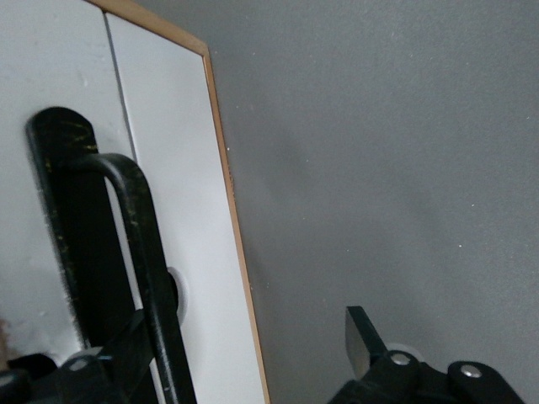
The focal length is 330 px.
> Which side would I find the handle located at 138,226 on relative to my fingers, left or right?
Left.
